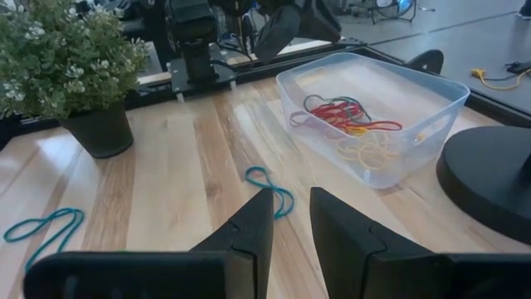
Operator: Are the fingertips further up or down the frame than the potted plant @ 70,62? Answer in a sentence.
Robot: In the frame, the fingertips appear further down.
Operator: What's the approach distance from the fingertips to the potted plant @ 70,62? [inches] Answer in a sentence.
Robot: The fingertips would draw even with the potted plant @ 70,62 after a forward move of 8.1 inches.
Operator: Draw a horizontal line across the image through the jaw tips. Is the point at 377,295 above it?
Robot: No.
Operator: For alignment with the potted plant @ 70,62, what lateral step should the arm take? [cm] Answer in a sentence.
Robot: The lateral move that lines the hand up with the potted plant @ 70,62 is 22.2 centimeters to the left.
